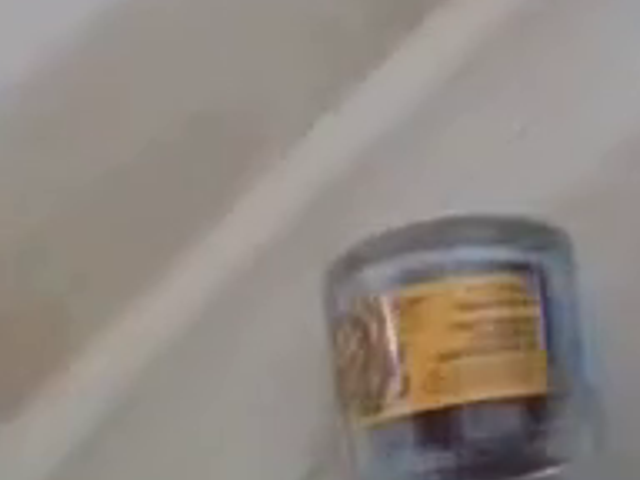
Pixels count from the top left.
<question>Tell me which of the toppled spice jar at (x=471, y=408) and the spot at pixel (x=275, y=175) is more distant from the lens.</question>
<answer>the spot at pixel (x=275, y=175)</answer>
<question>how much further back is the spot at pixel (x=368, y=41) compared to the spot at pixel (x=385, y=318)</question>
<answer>5.4 centimeters</answer>
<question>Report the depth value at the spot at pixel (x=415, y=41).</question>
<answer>21.4 centimeters</answer>
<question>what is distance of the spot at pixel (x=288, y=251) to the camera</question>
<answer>20.3 centimeters</answer>
